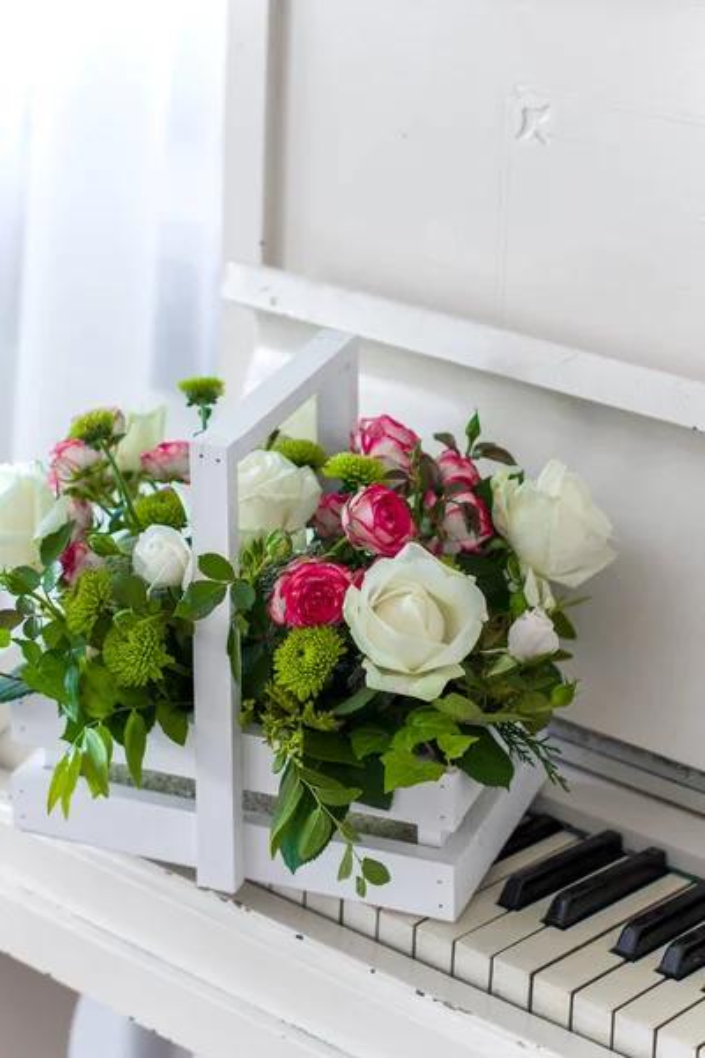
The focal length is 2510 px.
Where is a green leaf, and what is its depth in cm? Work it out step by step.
Location: (284, 806)
Opposite edges: (272, 857), (295, 767)
Apparent size = √((295 - 272)² + (857 - 767)²) = 93 px
True size ≈ 4.3 cm
Depth = focal length × true size / apparent size = 2510 × 4.3 / 93 = 116.1 cm
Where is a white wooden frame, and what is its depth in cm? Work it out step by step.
Location: (222, 538)
Opposite edges: (201, 882), (323, 332)
Apparent size = √((323 - 201)² + (882 - 332)²) = 563 px
True size ≈ 27.1 cm
Depth = focal length × true size / apparent size = 2510 × 27.1 / 563 = 120.8 cm
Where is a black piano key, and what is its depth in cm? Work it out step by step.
Location: (605, 887)
Opposite edges: (545, 921), (665, 856)
Apparent size = √((665 - 545)² + (921 - 856)²) = 136 px
True size ≈ 6.7 cm
Depth = focal length × true size / apparent size = 2510 × 6.7 / 136 = 123.7 cm
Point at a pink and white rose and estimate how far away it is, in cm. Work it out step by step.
Location: (311, 593)
Opposite edges: (270, 612), (353, 573)
Apparent size = √((353 - 270)² + (612 - 573)²) = 92 px
True size ≈ 4.2 cm
Depth = focal length × true size / apparent size = 2510 × 4.2 / 92 = 114.6 cm
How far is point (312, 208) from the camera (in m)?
1.45
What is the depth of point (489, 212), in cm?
133.8
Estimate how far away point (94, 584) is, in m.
1.19
